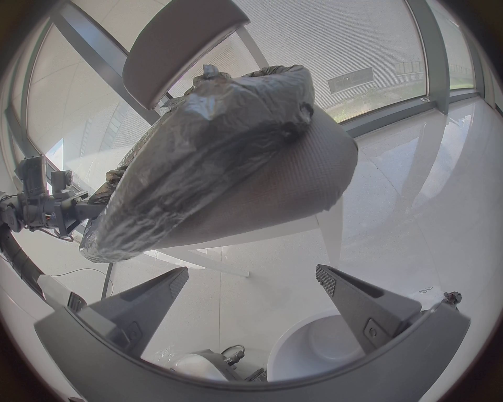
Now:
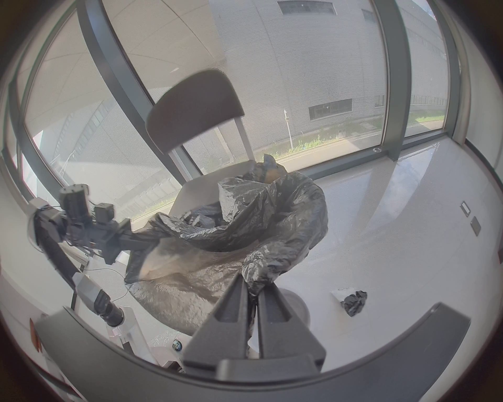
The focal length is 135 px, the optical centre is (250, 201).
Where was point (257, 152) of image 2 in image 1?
hidden
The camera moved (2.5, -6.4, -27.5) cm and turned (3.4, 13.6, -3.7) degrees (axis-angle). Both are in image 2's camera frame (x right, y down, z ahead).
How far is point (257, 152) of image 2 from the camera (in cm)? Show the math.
Match in image 1: hidden, so can't triangulate
Estimated depth ≈ 85.0 cm
